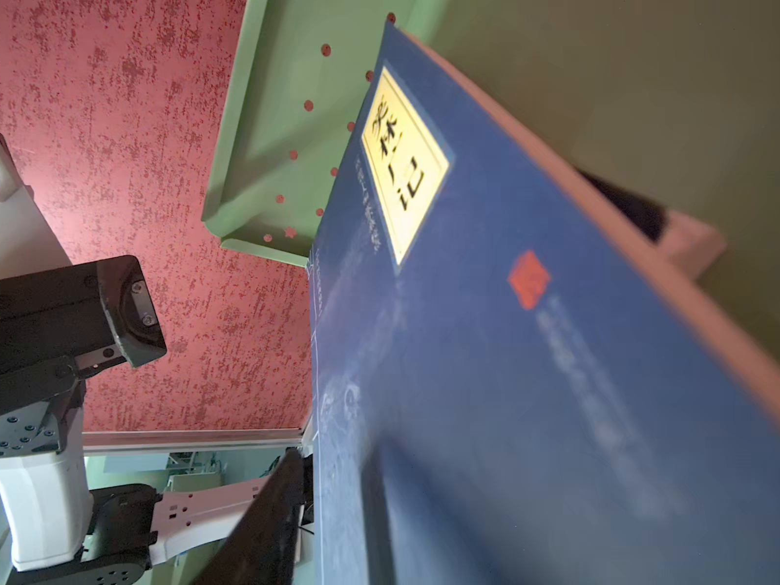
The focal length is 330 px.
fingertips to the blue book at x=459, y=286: 6 cm
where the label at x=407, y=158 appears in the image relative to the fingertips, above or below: above
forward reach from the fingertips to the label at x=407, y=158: 5 cm
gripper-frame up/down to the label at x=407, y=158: 7 cm up
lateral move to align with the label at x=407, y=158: 1 cm right
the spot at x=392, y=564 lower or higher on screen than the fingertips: lower
